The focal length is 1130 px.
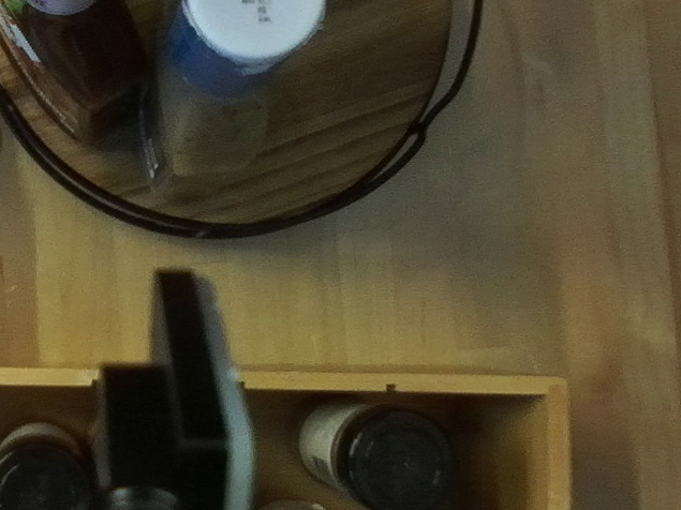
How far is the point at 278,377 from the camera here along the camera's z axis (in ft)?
1.580

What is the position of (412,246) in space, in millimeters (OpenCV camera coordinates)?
(33, -4, 592)

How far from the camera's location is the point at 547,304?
609 millimetres

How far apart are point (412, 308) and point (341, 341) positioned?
0.130 ft

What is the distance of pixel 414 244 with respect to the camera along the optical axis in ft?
1.944

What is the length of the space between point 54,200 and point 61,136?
0.033 meters

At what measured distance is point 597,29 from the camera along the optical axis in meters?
0.624

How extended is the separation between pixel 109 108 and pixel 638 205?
0.283 m

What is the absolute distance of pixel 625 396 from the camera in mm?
617

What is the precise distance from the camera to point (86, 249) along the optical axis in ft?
1.797

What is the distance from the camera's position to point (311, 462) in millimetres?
524

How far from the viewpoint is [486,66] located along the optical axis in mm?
607

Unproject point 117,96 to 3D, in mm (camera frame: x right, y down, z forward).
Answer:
(-96, -69, 485)

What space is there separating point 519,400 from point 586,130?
174 millimetres

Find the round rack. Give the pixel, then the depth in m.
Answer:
(372, 14), 0.569 m
